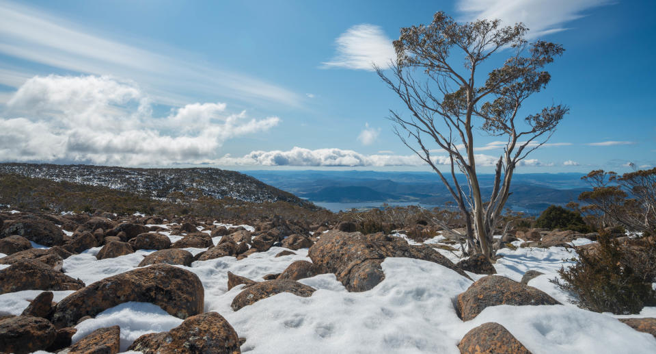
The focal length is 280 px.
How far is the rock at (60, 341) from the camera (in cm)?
296.5
